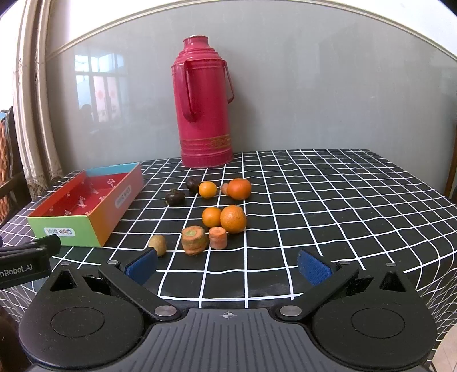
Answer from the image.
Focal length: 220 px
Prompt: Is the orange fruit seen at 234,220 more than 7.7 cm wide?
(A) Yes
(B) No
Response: B

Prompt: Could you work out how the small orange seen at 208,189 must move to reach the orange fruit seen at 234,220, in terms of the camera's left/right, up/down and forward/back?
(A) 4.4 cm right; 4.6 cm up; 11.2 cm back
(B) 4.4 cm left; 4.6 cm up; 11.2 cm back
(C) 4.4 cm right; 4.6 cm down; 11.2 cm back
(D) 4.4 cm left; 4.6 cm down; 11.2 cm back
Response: C

